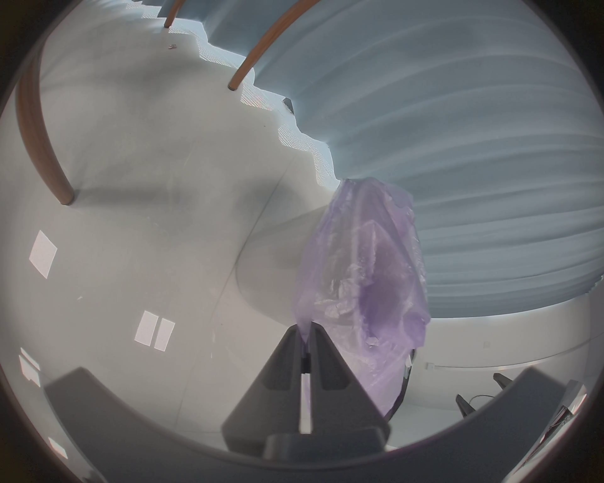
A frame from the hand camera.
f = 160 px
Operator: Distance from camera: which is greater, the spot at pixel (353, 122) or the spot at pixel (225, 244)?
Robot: The spot at pixel (353, 122).
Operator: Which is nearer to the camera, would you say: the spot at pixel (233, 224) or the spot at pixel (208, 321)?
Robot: The spot at pixel (208, 321).
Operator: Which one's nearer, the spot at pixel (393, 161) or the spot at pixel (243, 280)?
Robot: The spot at pixel (243, 280).
